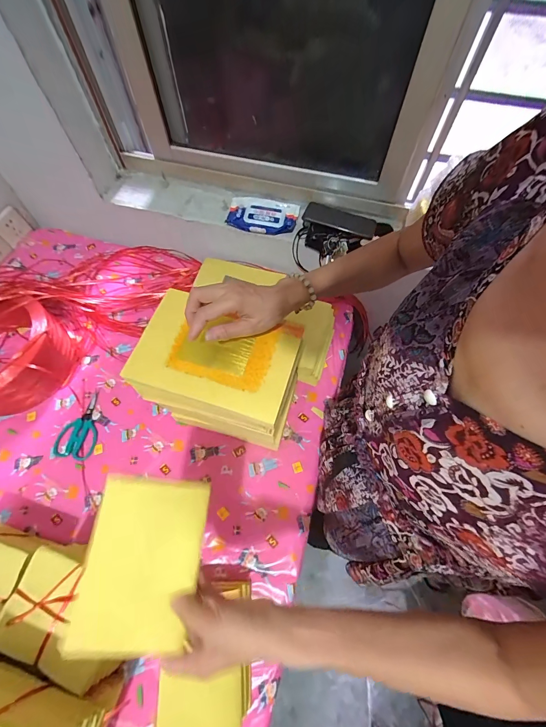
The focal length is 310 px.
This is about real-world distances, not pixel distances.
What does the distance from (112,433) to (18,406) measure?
8.96 inches

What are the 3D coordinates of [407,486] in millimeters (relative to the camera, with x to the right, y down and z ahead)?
(118, 108, 271)

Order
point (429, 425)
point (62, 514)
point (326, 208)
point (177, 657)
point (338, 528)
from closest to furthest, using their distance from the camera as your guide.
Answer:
point (429, 425) < point (177, 657) < point (338, 528) < point (62, 514) < point (326, 208)

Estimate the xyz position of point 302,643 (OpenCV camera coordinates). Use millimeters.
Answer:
(29, 272, 297)

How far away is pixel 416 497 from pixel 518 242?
209mm

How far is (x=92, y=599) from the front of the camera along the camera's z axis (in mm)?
314

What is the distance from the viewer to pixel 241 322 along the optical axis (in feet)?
1.30

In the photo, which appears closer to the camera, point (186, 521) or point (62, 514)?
point (186, 521)

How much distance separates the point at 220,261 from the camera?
0.80 metres

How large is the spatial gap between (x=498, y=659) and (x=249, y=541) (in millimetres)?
402

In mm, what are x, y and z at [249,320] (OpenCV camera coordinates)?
(-30, -55, 398)

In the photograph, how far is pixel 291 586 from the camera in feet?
1.78

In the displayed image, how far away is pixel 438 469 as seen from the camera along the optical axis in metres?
0.23

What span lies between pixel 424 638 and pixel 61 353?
2.664 feet

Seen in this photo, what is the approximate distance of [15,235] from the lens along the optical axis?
0.92 m

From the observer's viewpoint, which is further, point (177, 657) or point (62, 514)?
point (62, 514)

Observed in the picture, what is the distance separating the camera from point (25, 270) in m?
0.87

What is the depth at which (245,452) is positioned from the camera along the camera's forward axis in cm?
64.9

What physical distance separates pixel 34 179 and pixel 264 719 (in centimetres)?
150.0

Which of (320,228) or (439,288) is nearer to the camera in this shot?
(439,288)

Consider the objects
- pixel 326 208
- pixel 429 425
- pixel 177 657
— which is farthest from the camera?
pixel 326 208

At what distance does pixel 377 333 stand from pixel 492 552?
0.25 meters

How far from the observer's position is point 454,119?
62.4cm
